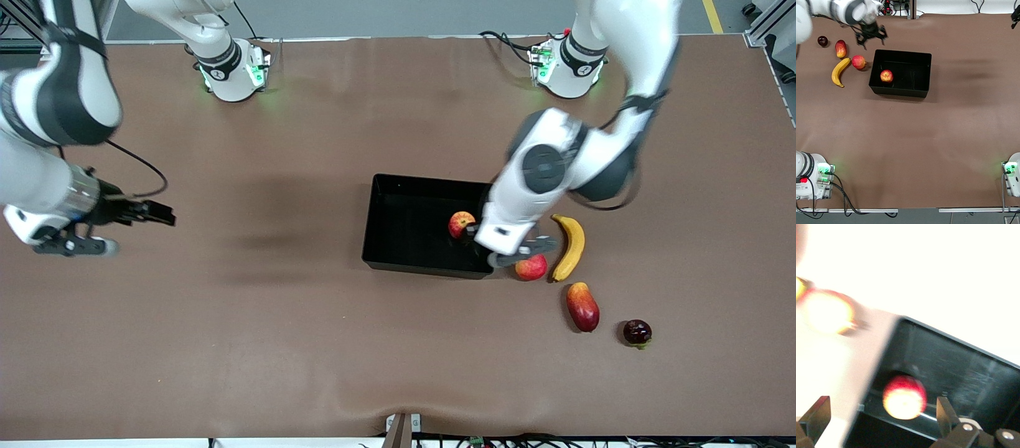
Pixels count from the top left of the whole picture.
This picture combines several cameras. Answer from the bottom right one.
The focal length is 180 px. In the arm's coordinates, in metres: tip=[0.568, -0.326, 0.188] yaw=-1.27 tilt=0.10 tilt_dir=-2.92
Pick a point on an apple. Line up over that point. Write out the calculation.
Apple: pixel (904, 397)
Where the gripper would land: (890, 351)
Gap right in the picture ≈ 0.024 m
Gap up in the picture ≈ -0.065 m
Picture right, in the arm's axes = (cos(yaw), sin(yaw)) = (cos(-1.27), sin(-1.27)) = (0.296, -0.955)
Picture up, in the arm's axes = (-sin(yaw), cos(yaw)) = (0.955, 0.296)
Move = gap right × picture right + gap up × picture up = 0.024 × (0.296, -0.955) + (-0.065) × (0.955, 0.296) = (-0.055, -0.042) m
Target = tip + move = (0.568, -0.326) + (-0.055, -0.042) = (0.513, -0.368) m
Length of the move = √((-0.055)² + (-0.042)²) = 0.069 m
Lined up before the move (within 0.02 m)? 0.069 ≥ 0.02, so no
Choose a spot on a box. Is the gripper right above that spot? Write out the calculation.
Box: pixel (968, 369)
Where the gripper would land: (890, 351)
Gap right in the picture ≈ 0.154 m
Gap up in the picture ≈ -0.039 m
Picture right, in the arm's axes = (cos(yaw), sin(yaw)) = (cos(-1.27), sin(-1.27)) = (0.296, -0.955)
Picture up, in the arm's axes = (-sin(yaw), cos(yaw)) = (0.955, 0.296)
Move = gap right × picture right + gap up × picture up = 0.154 × (0.296, -0.955) + (-0.039) × (0.955, 0.296) = (0.008, -0.159) m
Target = tip + move = (0.568, -0.326) + (0.008, -0.159) = (0.576, -0.485) m
Length of the move = √(0.008² + (-0.159)²) = 0.159 m
Lined up (within 0.02 m)? 0.159 ≥ 0.02, so no
